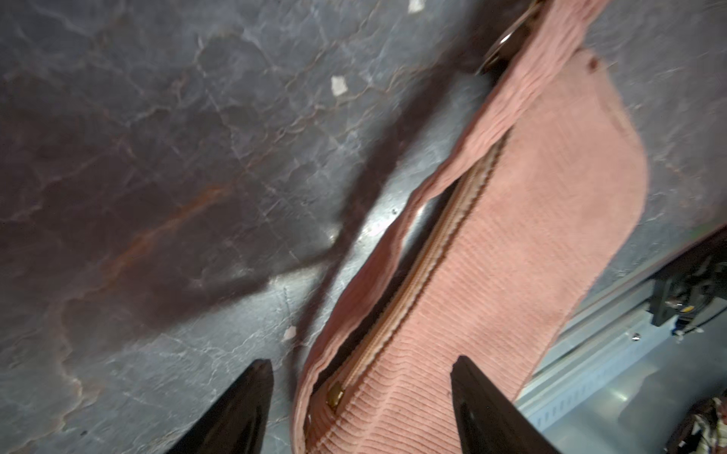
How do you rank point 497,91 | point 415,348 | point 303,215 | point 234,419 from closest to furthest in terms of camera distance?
point 234,419 < point 497,91 < point 303,215 < point 415,348

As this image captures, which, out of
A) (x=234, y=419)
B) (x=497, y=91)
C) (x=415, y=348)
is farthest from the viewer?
(x=415, y=348)

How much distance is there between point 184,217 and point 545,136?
0.549 ft

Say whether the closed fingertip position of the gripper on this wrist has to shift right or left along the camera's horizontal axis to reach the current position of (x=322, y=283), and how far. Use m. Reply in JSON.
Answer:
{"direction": "left", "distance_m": 0.020}

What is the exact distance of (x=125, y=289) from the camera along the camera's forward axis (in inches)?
4.04

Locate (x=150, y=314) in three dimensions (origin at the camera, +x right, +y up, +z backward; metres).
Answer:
(-0.089, -0.036, -0.108)

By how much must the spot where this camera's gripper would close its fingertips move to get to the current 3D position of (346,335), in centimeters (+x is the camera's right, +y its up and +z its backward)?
(-0.6, 0.5, -1.8)

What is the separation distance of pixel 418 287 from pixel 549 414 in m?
0.270

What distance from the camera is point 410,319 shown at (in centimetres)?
13.5

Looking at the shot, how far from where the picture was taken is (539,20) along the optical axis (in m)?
0.097

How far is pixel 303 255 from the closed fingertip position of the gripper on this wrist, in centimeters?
5.5

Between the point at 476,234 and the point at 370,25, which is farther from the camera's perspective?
the point at 476,234

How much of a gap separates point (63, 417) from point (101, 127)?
0.117 metres

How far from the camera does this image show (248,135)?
0.102m

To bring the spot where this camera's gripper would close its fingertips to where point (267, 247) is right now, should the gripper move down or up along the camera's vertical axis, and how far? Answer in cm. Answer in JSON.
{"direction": "up", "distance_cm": 4.1}

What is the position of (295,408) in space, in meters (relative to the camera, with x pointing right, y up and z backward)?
(-0.030, -0.079, -0.118)

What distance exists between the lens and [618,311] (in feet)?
0.854

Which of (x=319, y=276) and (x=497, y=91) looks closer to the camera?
(x=497, y=91)

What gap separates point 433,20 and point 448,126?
0.044m

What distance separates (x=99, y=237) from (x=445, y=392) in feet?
0.639

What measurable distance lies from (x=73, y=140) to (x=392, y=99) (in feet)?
0.388

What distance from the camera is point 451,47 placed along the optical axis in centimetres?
12.0

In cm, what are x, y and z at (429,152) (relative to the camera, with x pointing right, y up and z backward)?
(3.6, 3.5, -13.2)

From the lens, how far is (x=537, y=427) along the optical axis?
0.270 m

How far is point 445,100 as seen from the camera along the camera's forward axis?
0.417 feet

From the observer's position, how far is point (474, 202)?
0.129 m
